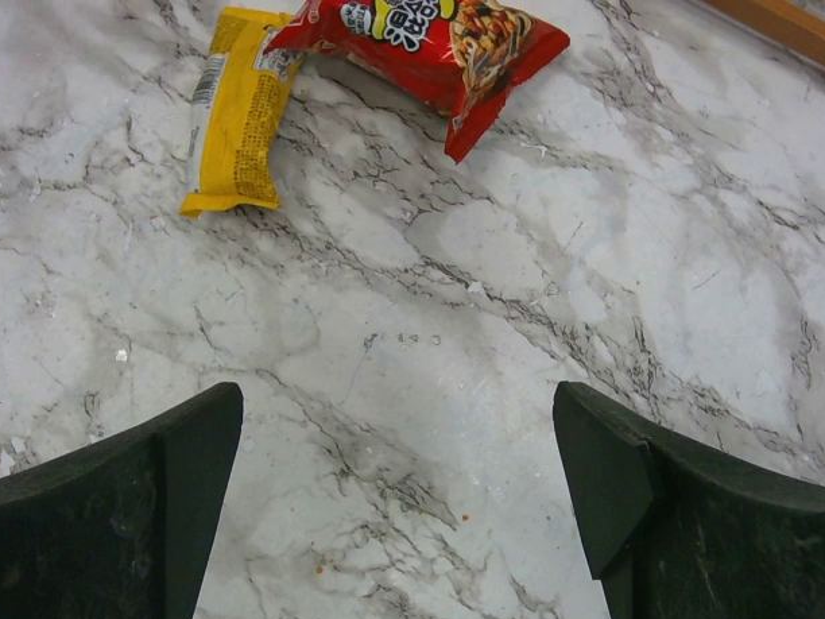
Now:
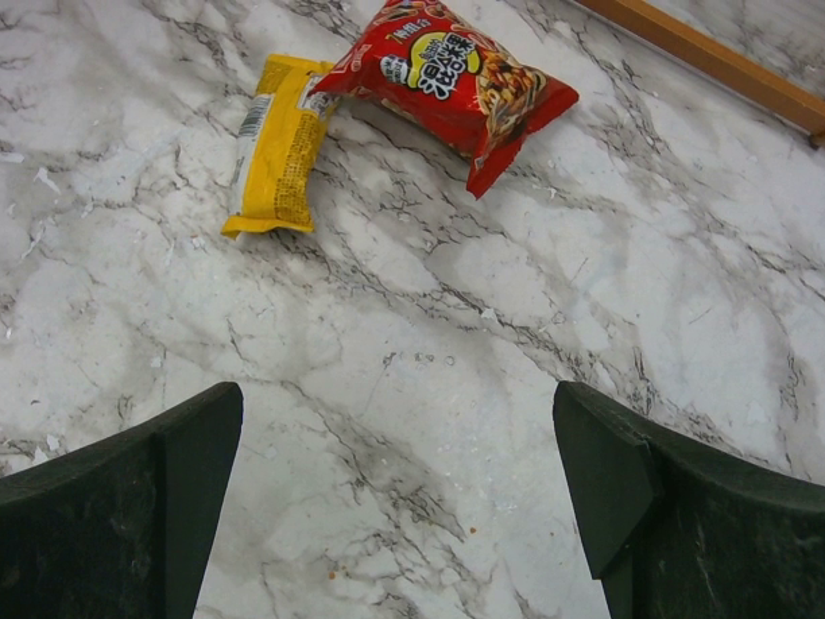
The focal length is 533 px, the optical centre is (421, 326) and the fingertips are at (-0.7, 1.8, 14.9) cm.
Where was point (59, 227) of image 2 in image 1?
[6, 213]
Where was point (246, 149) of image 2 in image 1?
[200, 117]
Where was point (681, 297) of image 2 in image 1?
[685, 260]
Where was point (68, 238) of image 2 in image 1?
[16, 224]
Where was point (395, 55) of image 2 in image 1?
[357, 2]
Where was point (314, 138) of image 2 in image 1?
[275, 102]
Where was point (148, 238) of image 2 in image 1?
[104, 221]
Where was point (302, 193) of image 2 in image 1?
[264, 165]
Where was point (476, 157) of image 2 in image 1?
[454, 116]
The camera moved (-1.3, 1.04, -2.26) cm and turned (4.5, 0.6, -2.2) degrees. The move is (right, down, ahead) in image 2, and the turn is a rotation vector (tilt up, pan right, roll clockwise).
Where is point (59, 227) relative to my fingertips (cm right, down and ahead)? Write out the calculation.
Match in image 1: (6, 213)
Lens distortion: small
With the camera's turn undone = (6, 213) rotated by (-4.5, -0.6, 2.2) degrees = (7, 240)
Shift in x = 7 − 59 = -52 px
Pixels from centre = 7 − 421 = -414 px
Depth = (focal length × move right − pixels from centre × move ahead) / shift = (533 × (-1.3) − (-414) × (-2.26)) / (-52) = (-692.9 − 935.64) / (-52) = -1628.54 / (-52) = 31.3 cm
Right of the camera ≈ -21.6 cm
Down from the camera ≈ -5.9 cm
Offset = (right, down, depth) − fingertips = (-21.6, -5.9, 31.3) − (-0.7, 1.8, 14.9) = (-20.9, -7.7, 16.4) cm
Between the fingers? no
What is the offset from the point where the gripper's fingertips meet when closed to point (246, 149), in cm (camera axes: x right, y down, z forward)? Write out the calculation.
Match in image 1: (200, 117)
Lens distortion: small
With the camera's turn undone = (200, 117) rotated by (-4.5, -0.6, 2.2) degrees = (207, 155)
Shift in x = 207 − 246 = -39 px
Pixels from centre = 207 − 421 = -214 px
Depth = (focal length × move right − pixels from centre × move ahead) / shift = (533 × (-1.3) − (-214) × (-2.26)) / (-39) = (-692.9 − 483.64) / (-39) = -1176.54 / (-39) = 30.2 cm
Right of the camera ≈ -10.1 cm
Down from the camera ≈ -10.2 cm
Offset = (right, down, depth) − fingertips = (-10.1, -10.2, 30.2) − (-0.7, 1.8, 14.9) = (-9.4, -12.0, 15.3) cm
Between the fingers? no
